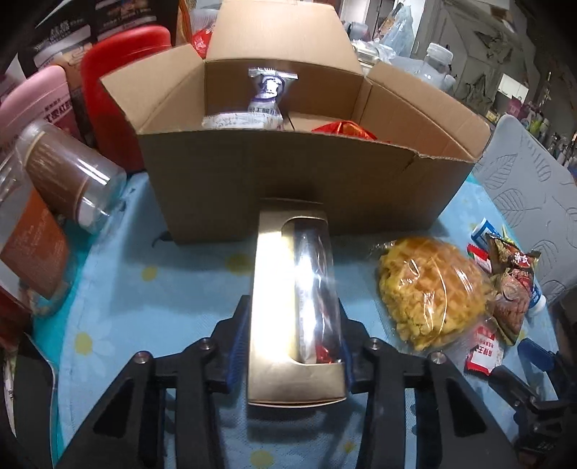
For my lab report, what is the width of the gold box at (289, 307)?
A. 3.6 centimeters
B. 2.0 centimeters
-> A
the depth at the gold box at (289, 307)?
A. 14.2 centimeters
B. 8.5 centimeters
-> B
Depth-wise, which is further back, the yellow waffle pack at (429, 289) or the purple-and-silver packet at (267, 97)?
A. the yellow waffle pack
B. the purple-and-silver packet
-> B
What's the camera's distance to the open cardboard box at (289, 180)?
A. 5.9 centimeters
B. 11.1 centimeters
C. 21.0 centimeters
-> B
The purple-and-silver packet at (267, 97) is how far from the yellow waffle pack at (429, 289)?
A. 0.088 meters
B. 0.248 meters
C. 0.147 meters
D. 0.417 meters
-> B
